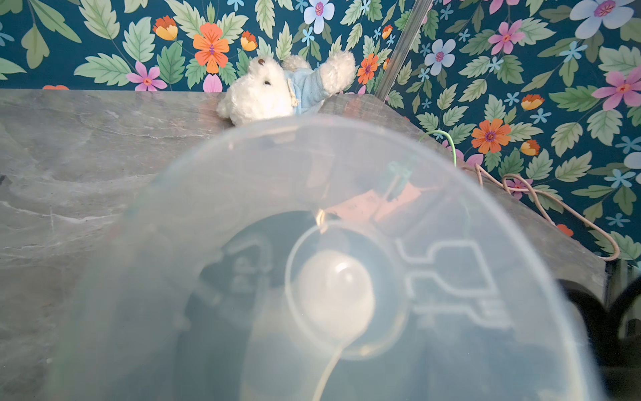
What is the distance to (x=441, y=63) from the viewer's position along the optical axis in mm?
656

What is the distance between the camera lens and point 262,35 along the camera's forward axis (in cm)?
49.0

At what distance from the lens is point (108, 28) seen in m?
0.357

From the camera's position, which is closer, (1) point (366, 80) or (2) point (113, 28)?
(2) point (113, 28)

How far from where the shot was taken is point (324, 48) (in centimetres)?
59.0

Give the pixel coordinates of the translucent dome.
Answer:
(333, 295)

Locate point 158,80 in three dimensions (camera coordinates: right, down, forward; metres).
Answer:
(-0.295, -0.221, 0.437)

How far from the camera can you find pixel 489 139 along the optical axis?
1.986 ft

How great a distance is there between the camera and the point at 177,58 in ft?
1.412

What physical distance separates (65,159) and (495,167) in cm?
86.9

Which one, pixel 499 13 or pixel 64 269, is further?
pixel 499 13

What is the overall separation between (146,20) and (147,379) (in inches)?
19.66

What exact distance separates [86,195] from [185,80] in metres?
0.310

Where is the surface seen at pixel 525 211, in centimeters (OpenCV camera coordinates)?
(50.0, 2.2, 51.7)

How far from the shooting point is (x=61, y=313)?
176 millimetres

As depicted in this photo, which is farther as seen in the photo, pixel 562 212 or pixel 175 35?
pixel 562 212

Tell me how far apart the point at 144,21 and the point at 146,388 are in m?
0.501

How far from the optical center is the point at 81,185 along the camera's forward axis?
0.254 metres
